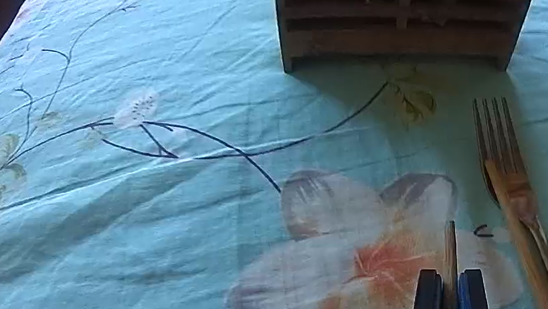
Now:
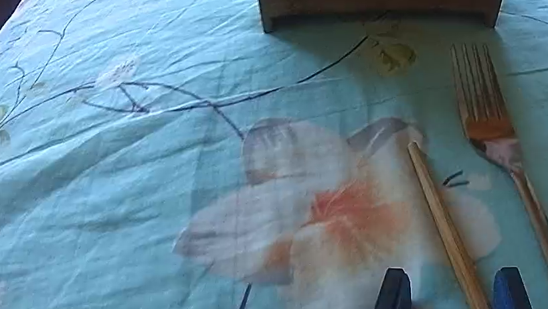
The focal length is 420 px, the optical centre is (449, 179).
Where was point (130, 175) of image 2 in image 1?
[168, 226]
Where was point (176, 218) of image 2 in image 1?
[225, 273]
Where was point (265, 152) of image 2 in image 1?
[304, 206]
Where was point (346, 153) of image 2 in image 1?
[382, 207]
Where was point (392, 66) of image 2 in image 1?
[415, 115]
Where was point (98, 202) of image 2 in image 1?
[137, 253]
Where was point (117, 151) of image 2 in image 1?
[149, 199]
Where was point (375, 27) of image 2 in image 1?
[395, 70]
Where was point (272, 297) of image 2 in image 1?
out of view
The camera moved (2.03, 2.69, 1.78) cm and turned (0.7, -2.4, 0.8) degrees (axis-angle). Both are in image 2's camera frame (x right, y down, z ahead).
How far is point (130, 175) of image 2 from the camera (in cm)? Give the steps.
Match in image 1: (168, 226)
Lens distortion: too large to triangulate
Depth by eye ≈ 14.5 cm
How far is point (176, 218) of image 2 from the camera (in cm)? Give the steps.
Match in image 1: (225, 273)
Lens distortion: too large to triangulate
Depth by eye ≈ 13.8 cm
